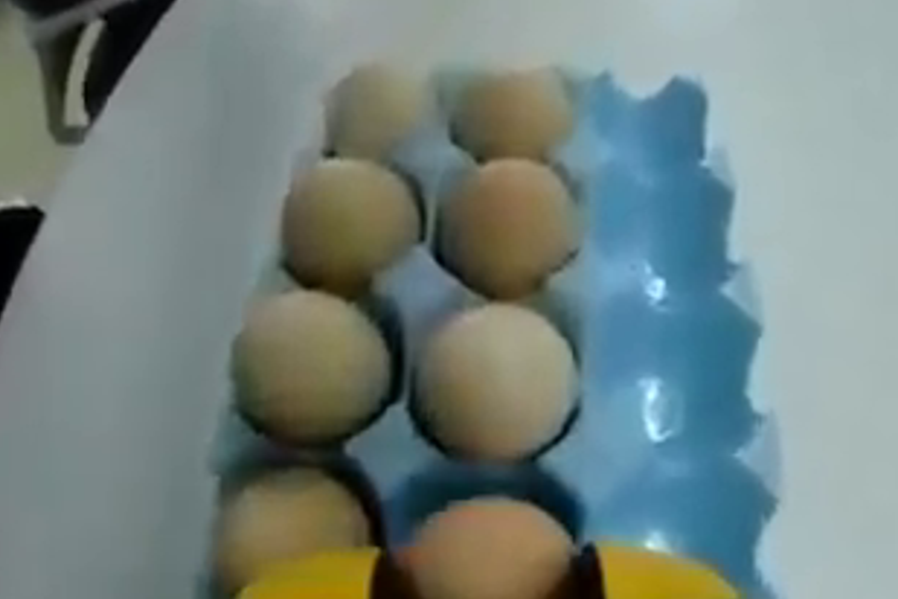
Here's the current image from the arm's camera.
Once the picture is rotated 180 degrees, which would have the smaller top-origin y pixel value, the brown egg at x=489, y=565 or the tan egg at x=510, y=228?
The brown egg
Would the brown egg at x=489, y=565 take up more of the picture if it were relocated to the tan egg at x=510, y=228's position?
No
